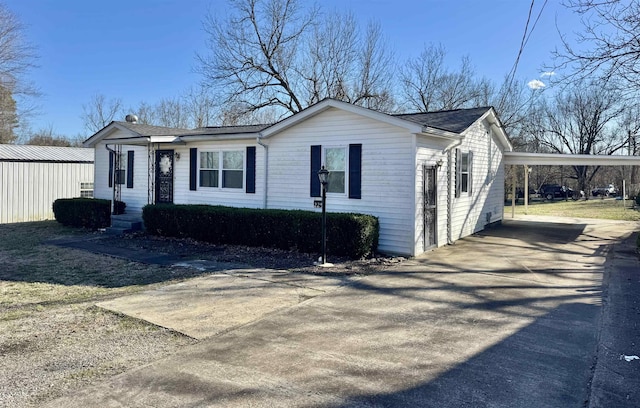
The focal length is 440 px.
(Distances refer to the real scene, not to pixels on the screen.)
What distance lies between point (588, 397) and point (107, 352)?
14.4 feet

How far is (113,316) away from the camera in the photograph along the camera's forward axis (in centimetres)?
557

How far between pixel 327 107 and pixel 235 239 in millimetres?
3971

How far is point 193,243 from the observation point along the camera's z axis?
37.6 ft

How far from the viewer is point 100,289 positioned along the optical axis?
6.95m

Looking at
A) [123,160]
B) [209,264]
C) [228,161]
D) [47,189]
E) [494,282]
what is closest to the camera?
[494,282]

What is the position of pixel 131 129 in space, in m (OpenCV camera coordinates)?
(-6.41, -2.54, 14.89)

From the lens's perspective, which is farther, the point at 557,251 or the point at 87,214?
the point at 87,214

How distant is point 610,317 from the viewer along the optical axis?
18.4 ft

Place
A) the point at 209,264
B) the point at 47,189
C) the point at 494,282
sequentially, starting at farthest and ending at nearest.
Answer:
the point at 47,189
the point at 209,264
the point at 494,282

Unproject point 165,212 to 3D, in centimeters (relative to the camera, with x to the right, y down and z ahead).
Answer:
(-430, 24, 1217)

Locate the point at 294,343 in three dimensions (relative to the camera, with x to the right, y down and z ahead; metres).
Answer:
(-0.27, 1.50, 4.71)

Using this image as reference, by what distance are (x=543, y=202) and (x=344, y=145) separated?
27954mm

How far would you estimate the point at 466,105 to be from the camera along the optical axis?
30281mm

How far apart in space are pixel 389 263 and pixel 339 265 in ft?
3.50

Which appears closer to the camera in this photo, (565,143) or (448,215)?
(448,215)

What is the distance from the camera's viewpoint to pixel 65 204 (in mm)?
14969

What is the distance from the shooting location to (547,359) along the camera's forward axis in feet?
14.0

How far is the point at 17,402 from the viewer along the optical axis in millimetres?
3383

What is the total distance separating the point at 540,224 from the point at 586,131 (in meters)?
26.6

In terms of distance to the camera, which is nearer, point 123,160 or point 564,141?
point 123,160

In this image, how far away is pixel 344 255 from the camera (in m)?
9.52

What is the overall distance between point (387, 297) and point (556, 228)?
11.5 metres
